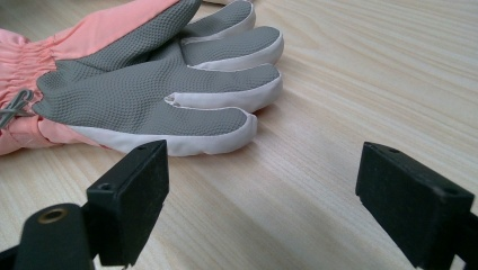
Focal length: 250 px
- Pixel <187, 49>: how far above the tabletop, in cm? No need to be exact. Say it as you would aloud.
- three centimetres
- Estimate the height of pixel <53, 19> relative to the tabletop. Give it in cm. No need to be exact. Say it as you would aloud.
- zero centimetres
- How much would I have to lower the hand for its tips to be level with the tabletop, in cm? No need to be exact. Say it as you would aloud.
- three centimetres
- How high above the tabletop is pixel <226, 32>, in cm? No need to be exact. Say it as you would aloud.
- two centimetres
